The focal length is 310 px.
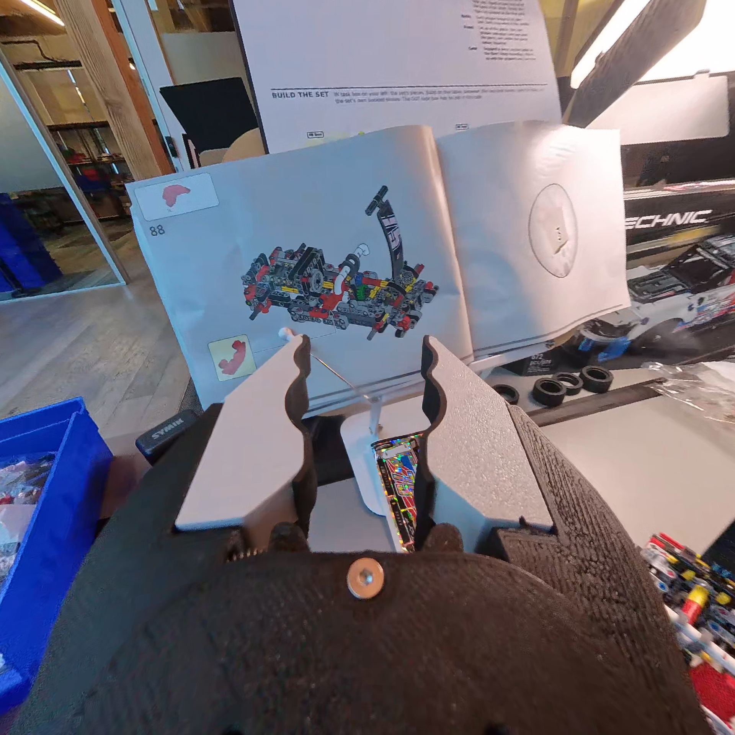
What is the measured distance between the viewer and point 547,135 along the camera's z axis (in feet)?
0.900

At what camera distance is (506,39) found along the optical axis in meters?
0.274

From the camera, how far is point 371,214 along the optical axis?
0.242m

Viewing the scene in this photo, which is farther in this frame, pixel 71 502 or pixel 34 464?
pixel 34 464

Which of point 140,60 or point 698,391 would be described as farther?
point 140,60

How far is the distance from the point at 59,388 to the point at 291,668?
2512 millimetres

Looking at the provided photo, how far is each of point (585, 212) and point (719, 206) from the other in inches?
8.83

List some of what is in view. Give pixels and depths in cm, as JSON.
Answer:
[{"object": "open instruction booklet", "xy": [318, 279], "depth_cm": 24.8}]

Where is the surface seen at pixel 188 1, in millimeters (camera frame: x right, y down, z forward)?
(-1848, -3788, 3190)

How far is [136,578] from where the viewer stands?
53mm

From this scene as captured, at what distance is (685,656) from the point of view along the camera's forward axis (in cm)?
21.5

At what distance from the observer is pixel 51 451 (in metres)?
0.388

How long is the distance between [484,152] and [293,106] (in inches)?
6.33

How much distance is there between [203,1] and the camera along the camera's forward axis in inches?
129.76

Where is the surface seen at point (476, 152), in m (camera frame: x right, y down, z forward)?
(0.093, -0.182, 0.261)

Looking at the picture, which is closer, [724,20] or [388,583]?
[388,583]

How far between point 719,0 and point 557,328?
33.5 centimetres

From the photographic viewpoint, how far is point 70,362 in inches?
80.37
